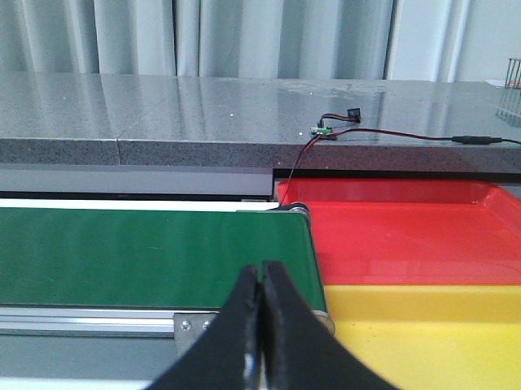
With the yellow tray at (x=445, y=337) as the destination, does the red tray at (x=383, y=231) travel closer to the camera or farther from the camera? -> Closer
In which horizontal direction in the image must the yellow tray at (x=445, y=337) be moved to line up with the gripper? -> Left
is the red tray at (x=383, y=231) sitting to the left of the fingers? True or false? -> False
